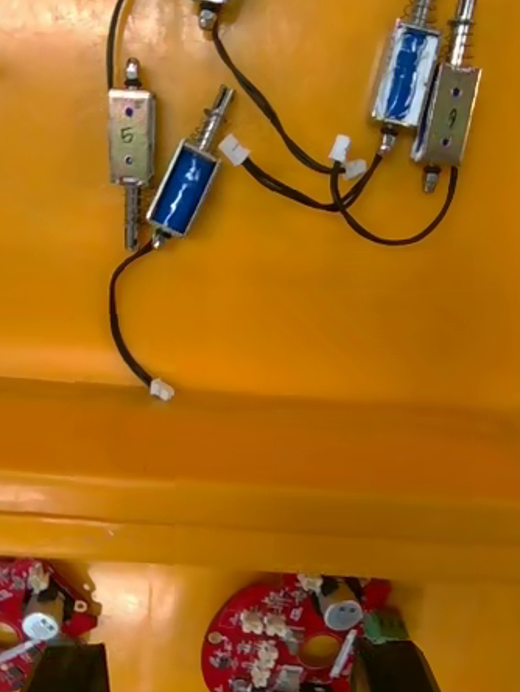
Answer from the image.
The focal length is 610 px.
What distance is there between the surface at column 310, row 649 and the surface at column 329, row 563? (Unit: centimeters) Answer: 11.0
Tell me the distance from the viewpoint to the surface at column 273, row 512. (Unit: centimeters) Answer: 18.6
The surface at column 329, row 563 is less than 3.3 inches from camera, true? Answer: No
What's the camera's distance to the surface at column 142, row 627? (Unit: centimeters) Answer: 27.3
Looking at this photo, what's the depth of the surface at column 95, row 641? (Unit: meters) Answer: 0.274
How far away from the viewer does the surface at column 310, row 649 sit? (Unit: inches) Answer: 10.8
